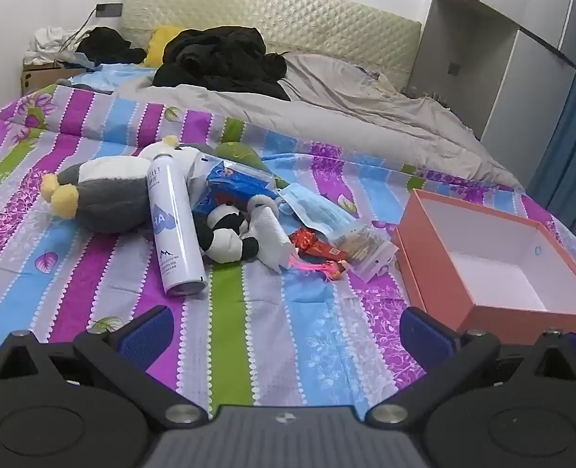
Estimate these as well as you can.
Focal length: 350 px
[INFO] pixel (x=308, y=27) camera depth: 1833 mm.
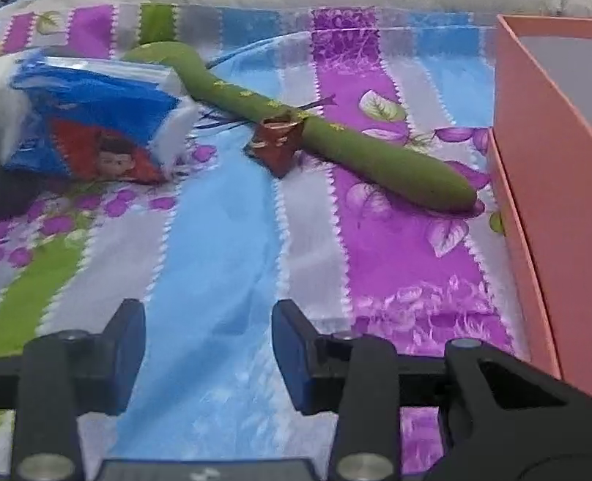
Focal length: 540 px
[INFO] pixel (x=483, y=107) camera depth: 484 mm.
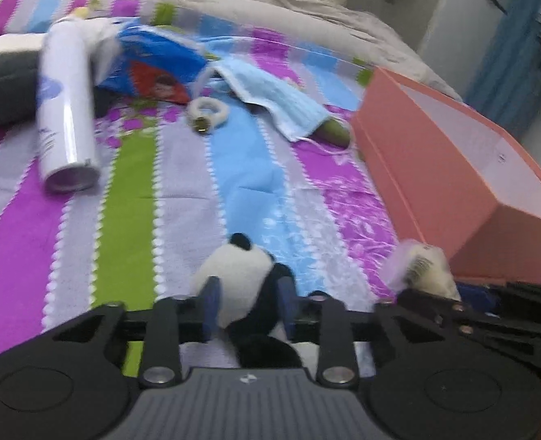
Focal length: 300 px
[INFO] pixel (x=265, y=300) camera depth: 149 mm.
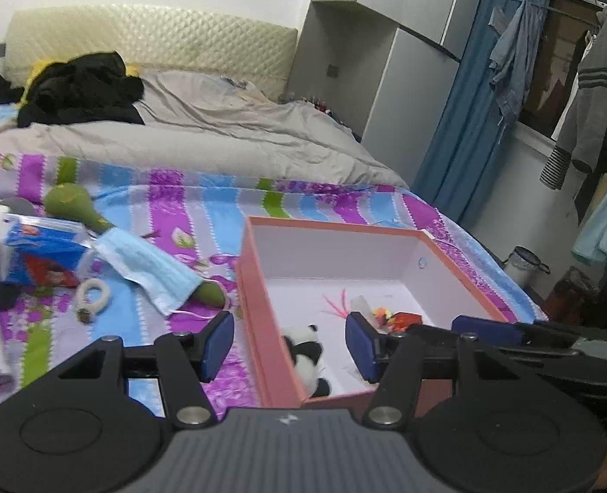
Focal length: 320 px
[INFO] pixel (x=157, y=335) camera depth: 395 mm.
